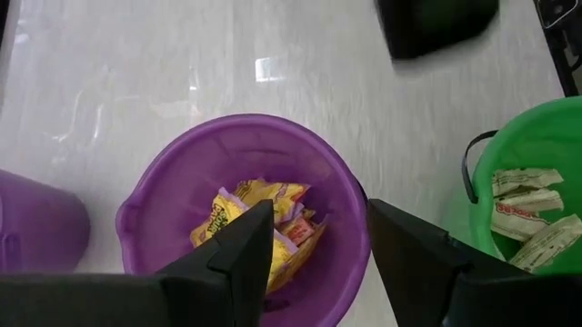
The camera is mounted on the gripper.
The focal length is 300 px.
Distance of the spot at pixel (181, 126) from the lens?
Depth: 0.362 m.
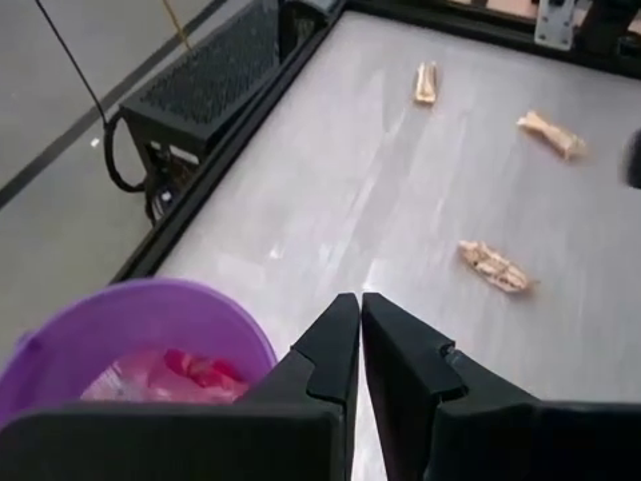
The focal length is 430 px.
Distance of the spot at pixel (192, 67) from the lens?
Depth: 1.038 m.
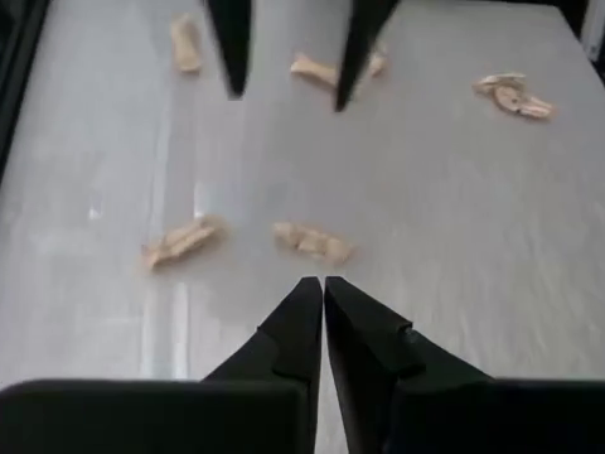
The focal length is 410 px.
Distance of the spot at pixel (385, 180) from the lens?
Depth: 0.436 m.
